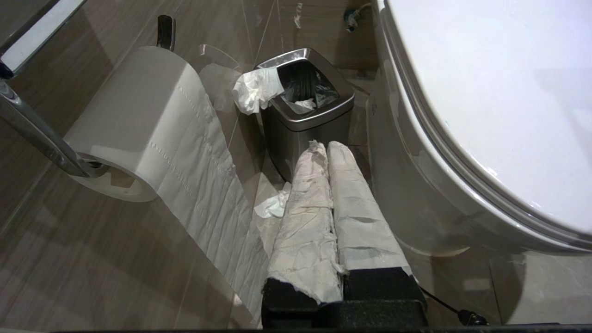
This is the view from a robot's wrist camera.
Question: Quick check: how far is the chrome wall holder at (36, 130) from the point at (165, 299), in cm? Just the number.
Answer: 33.7

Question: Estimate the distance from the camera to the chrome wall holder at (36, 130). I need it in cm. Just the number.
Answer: 14.1

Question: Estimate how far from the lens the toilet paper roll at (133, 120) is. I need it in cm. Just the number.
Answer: 19.1

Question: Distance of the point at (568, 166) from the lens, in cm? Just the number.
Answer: 35.6

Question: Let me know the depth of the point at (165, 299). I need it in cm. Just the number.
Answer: 41.1

